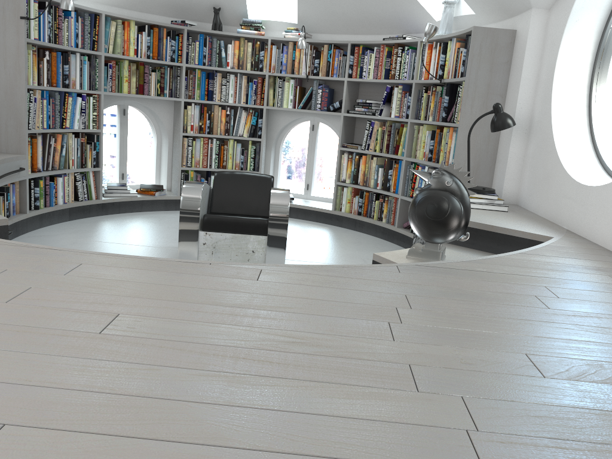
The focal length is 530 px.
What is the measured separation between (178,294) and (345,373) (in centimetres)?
64

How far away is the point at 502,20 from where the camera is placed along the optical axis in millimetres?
4499

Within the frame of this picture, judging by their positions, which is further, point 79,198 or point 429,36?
point 79,198

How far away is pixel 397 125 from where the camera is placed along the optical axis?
5532 millimetres

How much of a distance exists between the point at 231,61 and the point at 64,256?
14.9 feet

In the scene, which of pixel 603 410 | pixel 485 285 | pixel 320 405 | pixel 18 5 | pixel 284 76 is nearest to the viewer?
pixel 320 405

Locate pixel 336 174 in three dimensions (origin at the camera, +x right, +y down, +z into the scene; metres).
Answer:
(0.34, -0.44, 6.02)

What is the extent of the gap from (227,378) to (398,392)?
381 millimetres

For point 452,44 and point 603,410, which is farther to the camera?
point 452,44

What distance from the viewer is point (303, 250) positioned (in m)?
4.95

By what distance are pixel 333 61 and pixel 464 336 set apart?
4.84 m

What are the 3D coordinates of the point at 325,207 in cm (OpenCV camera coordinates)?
(23, -7, 624)

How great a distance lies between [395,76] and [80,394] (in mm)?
4906

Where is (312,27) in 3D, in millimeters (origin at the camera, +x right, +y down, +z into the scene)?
(73, -2164, 6150)

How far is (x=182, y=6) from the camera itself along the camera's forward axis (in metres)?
5.88

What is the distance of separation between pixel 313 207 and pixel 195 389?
16.8ft

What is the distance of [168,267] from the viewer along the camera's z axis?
74.5 inches

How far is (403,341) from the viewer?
1446 mm

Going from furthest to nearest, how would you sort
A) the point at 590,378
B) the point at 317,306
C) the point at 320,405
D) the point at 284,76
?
the point at 284,76, the point at 317,306, the point at 590,378, the point at 320,405

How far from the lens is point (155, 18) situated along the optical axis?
5922mm

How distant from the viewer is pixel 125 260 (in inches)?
75.7

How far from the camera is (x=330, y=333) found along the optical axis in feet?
4.77
